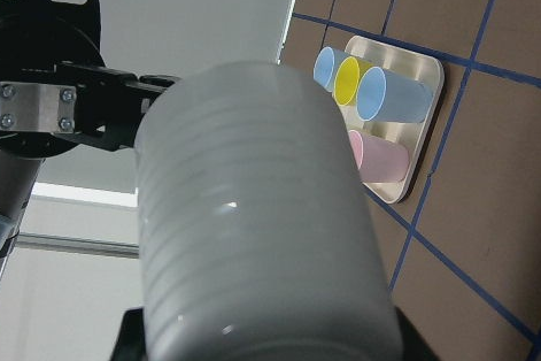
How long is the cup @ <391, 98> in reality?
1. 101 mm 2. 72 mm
1
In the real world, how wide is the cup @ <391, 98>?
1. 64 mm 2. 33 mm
1
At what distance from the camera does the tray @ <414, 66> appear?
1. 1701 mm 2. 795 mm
2
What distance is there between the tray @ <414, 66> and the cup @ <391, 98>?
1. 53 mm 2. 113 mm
2
